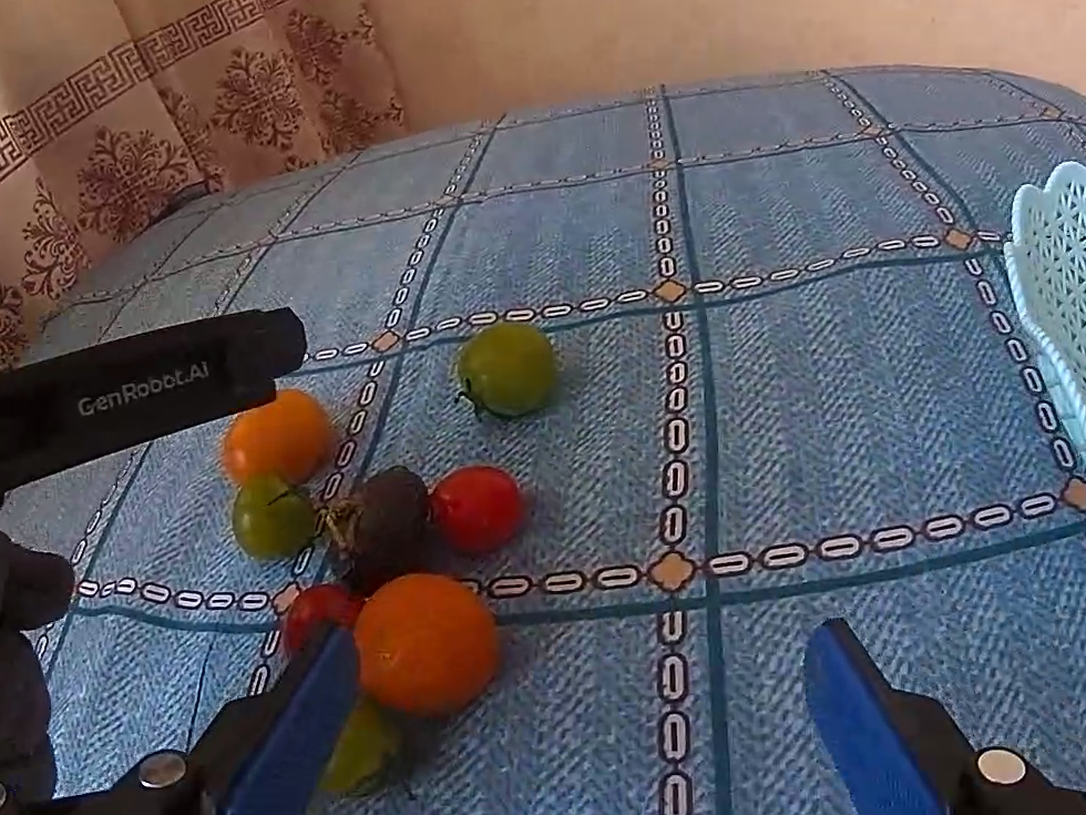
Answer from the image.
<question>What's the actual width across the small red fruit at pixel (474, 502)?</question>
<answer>Around 2.7cm</answer>
